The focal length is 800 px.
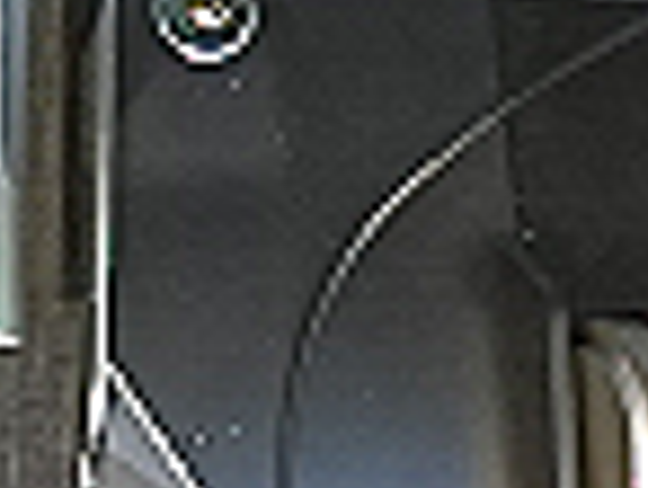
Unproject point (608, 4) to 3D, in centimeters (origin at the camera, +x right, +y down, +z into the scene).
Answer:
(20.4, -17.1, 57.0)

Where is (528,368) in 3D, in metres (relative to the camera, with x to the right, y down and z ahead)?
(0.105, 0.064, 0.399)

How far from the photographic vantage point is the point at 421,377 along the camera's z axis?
1.359ft

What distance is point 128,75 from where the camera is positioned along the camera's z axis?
43.9cm

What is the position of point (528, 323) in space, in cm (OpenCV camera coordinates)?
(10.6, 4.2, 40.6)

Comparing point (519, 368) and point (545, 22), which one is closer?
point (519, 368)

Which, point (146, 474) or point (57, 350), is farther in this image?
point (57, 350)

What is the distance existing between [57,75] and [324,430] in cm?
46.2

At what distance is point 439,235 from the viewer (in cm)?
44.2

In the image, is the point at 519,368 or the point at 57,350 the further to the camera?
the point at 57,350

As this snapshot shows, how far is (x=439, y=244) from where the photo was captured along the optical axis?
1.445 feet

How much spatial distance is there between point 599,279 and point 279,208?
20.0cm

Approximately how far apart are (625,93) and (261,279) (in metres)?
0.293

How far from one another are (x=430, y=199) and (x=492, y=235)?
4.0cm

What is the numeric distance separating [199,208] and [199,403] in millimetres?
102

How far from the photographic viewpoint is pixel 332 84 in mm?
460

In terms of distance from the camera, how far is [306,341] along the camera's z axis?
41.2cm

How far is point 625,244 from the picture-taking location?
0.489 metres

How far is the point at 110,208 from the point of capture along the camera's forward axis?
1.372ft

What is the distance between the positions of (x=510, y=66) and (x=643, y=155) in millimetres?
106

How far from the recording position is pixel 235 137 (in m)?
0.439
